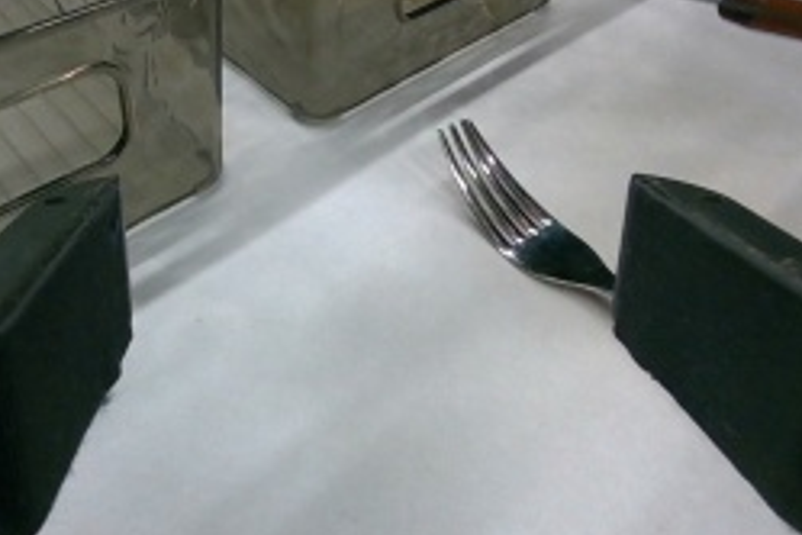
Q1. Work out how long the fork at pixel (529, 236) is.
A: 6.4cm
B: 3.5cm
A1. A: 6.4cm

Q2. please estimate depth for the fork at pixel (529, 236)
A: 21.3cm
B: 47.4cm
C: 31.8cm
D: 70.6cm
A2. A: 21.3cm

